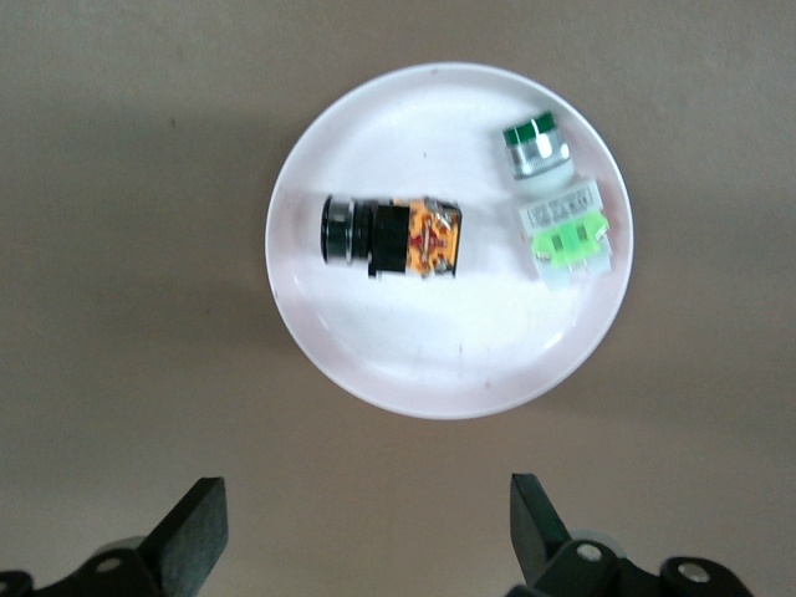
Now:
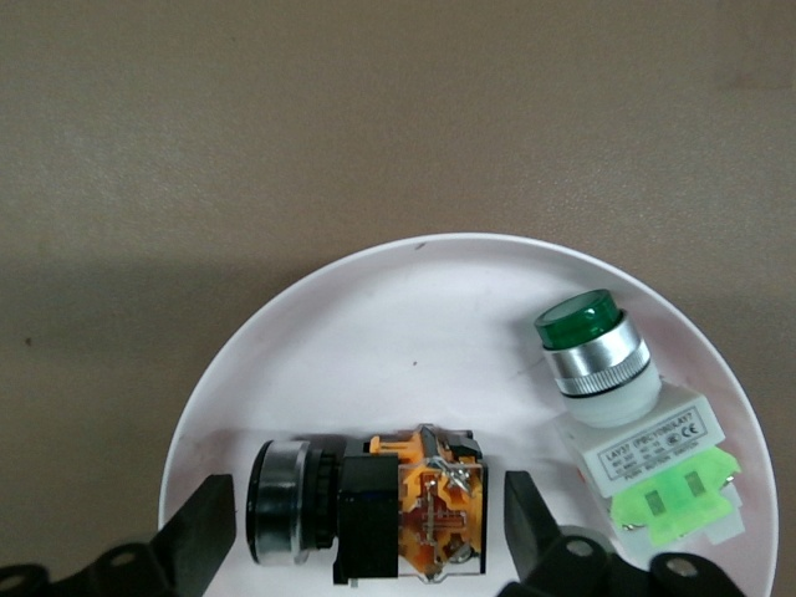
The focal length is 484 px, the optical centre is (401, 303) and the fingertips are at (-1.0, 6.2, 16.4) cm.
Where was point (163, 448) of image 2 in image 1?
[265, 196]
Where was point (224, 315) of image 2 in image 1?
[302, 112]
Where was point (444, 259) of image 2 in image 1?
[449, 83]
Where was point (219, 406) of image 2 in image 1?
[300, 173]
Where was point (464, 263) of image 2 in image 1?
[462, 87]
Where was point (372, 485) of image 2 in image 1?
[393, 219]
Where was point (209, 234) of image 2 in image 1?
[293, 53]
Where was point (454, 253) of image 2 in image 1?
[456, 79]
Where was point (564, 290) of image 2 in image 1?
[525, 111]
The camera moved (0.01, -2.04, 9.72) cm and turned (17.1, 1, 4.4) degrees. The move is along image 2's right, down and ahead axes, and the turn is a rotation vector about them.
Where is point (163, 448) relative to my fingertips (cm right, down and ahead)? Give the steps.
Match in image 1: (265, 196)
Lens distortion: small
With the camera's turn undone = (265, 196) rotated by (-17.1, -1, -4.4) degrees = (256, 353)
Shift in y = 353 - 448 = -95 px
Pixels from centre = 353 - 303 = 50 px
Depth = (focal length · move down - pixels from centre · move ahead) / shift = (484 · (-2.04) - 50 · 9.72) / (-95) = (-987.36 - 486) / (-95) = -1473.36 / (-95) = 15.5 cm
Right of the camera = (x - centre x) · depth / focal length = (163 - 401) · 15.5 / 484 = -7.6 cm
Down from the camera = (y - centre y) · depth / focal length = (448 - 303) · 15.5 / 484 = 4.6 cm
From the fingertips = (right, down, depth) - fingertips = (-7.6, 4.6, 15.5) - (-1.0, 6.2, 16.4) = (-6.6, -1.6, -0.9) cm
Between the fingers? no
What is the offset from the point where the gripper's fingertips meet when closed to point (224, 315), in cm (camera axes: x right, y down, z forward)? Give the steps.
Match in image 1: (302, 112)
Lens distortion: small
With the camera's turn undone = (302, 112) rotated by (-17.1, -1, -4.4) degrees = (292, 273)
Shift in x = 292 - 224 = 68 px
Pixels from centre = 292 - 401 = -109 px
Depth = (focal length · move right - pixels from centre · move ahead) / shift = (484 · 0.01 - (-109) · 9.72) / 68 = (4.84 - (-1059.48)) / 68 = 1064.32 / 68 = 15.7 cm
Right of the camera = (x - centre x) · depth / focal length = (224 - 401) · 15.7 / 484 = -5.7 cm
Down from the camera = (y - centre y) · depth / focal length = (315 - 303) · 15.7 / 484 = 0.4 cm
From the fingertips = (right, down, depth) - fingertips = (-5.7, 0.4, 15.7) - (-1.0, 6.2, 16.4) = (-4.7, -5.8, -0.7) cm
Between the fingers? no
